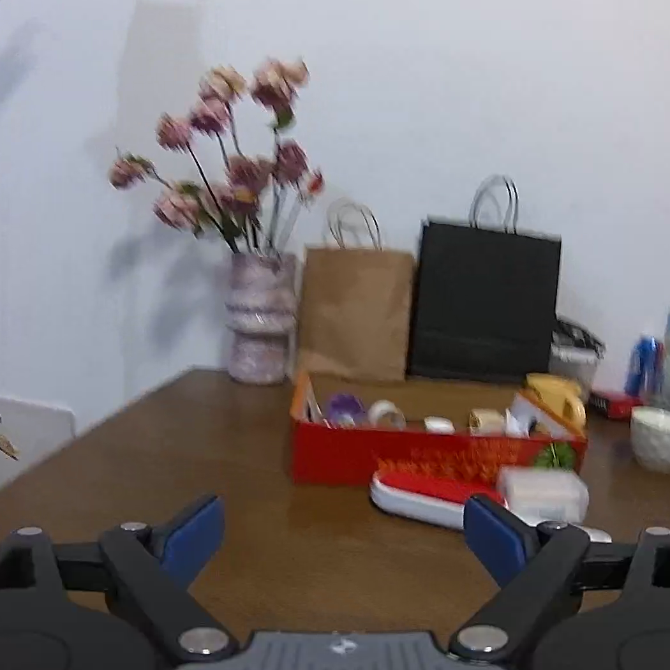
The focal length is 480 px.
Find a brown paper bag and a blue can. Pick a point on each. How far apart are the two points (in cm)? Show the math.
Brown paper bag: at (356, 293), depth ≈ 86.5 cm
Blue can: at (647, 354), depth ≈ 85.6 cm
Gap across the image ≈ 62.2 cm
Depth gap = 86.5 - 85.6 = 0.9 cm
Straight-line distance = √(gap across the image² + depth gap²) = √(62.2² + 0.9²) = 62.2 cm
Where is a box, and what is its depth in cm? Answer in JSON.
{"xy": [328, 455], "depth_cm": 47.5}
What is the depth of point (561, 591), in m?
0.074
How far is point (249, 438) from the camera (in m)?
0.600
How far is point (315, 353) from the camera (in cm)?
89.9
